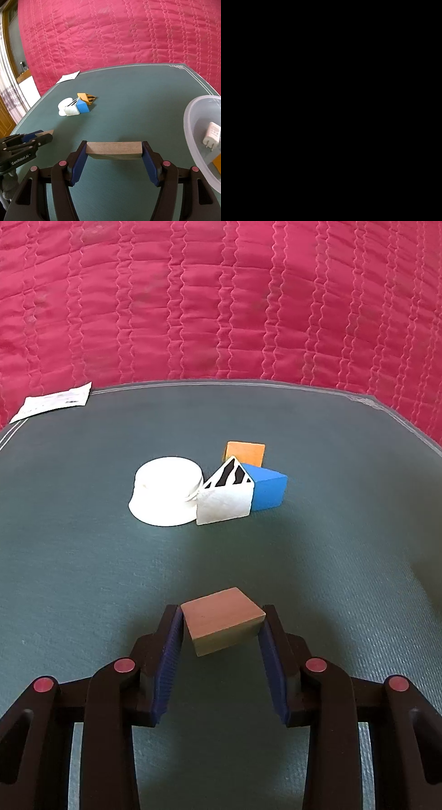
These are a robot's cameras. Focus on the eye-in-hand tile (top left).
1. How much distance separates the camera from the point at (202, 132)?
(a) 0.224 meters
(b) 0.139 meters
(b)
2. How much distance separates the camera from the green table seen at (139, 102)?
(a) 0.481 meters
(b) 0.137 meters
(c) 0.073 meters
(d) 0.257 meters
(d)
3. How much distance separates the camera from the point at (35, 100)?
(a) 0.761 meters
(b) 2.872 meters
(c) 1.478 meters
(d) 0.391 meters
(c)
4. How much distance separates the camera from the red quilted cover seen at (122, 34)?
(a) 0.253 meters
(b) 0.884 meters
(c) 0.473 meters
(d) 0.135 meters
(c)
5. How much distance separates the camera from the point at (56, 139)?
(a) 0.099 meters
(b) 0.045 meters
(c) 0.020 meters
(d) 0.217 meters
(d)
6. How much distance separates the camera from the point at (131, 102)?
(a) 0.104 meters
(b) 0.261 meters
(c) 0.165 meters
(b)
